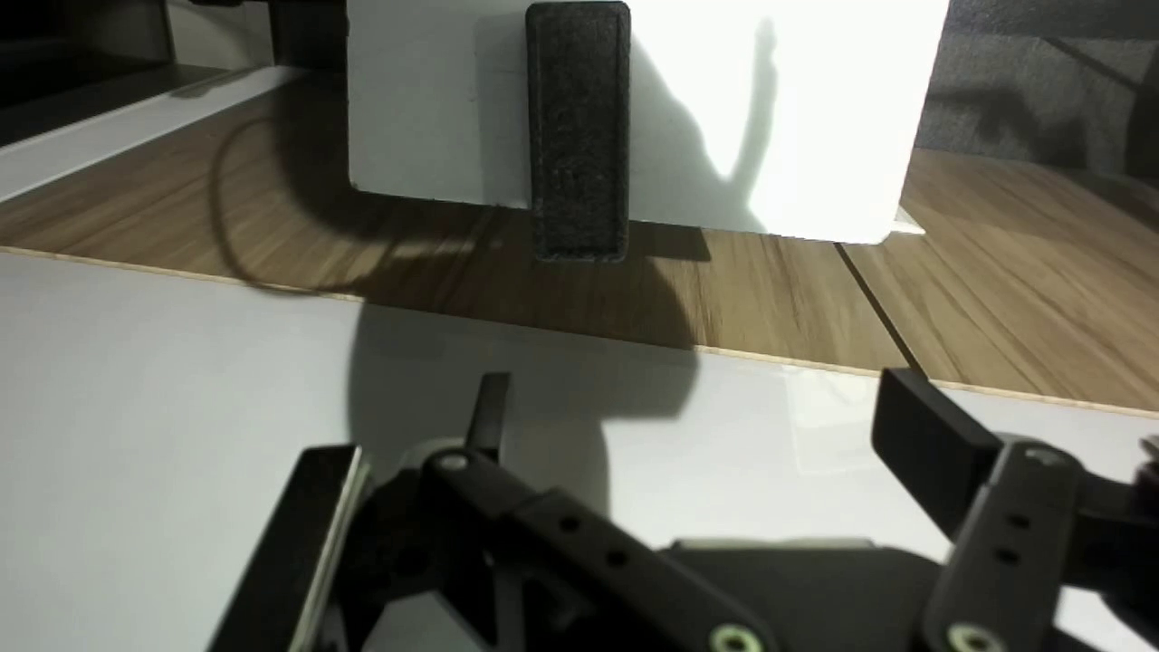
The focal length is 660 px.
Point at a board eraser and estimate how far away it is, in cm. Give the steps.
Location: (577, 30)
Edge pixels: (530, 131), (627, 131)
Size in the image = 627 - 530 = 97 px
Real size: about 4.9 cm
Depth = focal length * real size / size in the image = 660 * 4.9 / 97 = 33.3 cm
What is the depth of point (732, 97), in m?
0.337
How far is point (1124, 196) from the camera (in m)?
1.149
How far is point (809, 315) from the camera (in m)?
0.655
